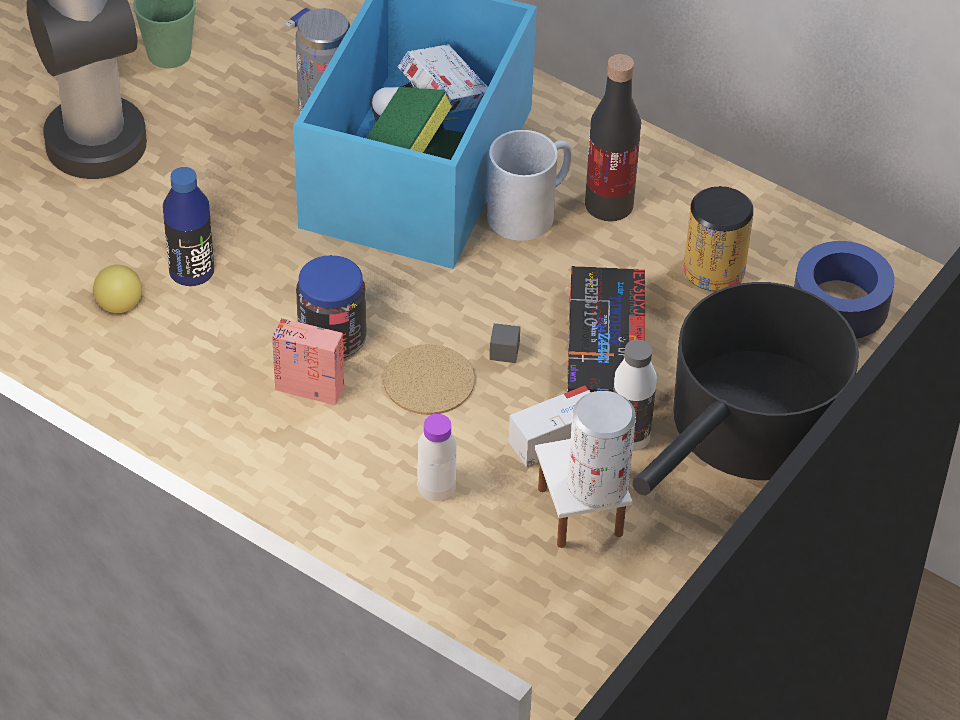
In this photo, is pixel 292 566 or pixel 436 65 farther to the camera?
pixel 436 65

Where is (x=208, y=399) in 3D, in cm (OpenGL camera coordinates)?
(-31.0, -4.5, -295.5)

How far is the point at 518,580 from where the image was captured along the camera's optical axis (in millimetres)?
2793

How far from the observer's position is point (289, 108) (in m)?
3.28

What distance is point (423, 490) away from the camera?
9.381ft

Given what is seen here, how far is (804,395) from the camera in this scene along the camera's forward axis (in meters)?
2.97

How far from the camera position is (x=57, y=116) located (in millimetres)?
3211

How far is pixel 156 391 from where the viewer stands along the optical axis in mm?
2961

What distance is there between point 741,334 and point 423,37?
1.931 feet

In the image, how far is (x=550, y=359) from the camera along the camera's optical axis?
3.01 meters

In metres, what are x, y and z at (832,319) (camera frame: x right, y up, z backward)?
(0.398, 0.046, -2.922)

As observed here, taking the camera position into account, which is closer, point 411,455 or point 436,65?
point 411,455

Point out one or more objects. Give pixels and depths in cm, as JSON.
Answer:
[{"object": "bottle", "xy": [188, 230], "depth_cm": 300.2}]

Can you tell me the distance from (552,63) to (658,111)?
7.20 inches

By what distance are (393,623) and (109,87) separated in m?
1.04

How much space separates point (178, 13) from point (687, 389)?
91.0 cm

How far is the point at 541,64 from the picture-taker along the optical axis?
12.448 feet

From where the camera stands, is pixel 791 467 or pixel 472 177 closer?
pixel 791 467
